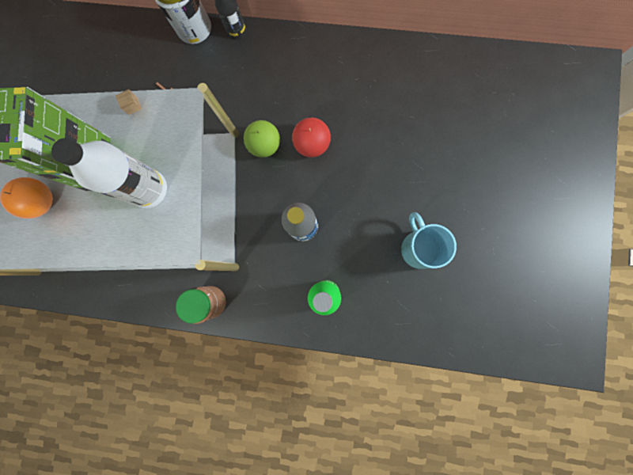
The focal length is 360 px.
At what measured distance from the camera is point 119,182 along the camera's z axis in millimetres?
491

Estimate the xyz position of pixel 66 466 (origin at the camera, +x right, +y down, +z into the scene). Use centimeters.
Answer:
(-116.2, 106.6, 167.1)

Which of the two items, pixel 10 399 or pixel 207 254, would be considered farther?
pixel 10 399

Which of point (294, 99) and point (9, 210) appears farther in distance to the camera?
point (294, 99)

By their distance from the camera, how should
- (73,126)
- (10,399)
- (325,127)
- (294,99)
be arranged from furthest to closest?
1. (10,399)
2. (294,99)
3. (325,127)
4. (73,126)

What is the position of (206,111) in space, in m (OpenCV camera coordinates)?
(-0.258, -0.298, 0.846)

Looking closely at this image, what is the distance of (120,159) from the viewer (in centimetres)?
48.2

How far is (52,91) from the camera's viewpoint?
0.871 metres

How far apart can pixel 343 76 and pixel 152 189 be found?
1.693 ft

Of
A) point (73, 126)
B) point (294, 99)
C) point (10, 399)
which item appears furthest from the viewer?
point (10, 399)

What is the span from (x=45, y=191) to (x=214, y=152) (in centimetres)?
33.9

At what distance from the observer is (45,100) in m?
0.485

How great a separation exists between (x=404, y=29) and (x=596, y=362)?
0.841 meters

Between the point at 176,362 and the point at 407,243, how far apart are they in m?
1.404

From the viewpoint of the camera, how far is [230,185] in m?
0.818

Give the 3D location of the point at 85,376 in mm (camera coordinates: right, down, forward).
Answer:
(-1102, 661, 1709)

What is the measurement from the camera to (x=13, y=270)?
755mm

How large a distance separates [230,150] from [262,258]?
26.1cm

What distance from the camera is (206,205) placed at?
2.678 feet

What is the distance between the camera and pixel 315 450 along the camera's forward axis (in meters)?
1.623

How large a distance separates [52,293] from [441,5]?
3.492 ft

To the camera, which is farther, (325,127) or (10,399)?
(10,399)

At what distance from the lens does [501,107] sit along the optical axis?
31.95 inches
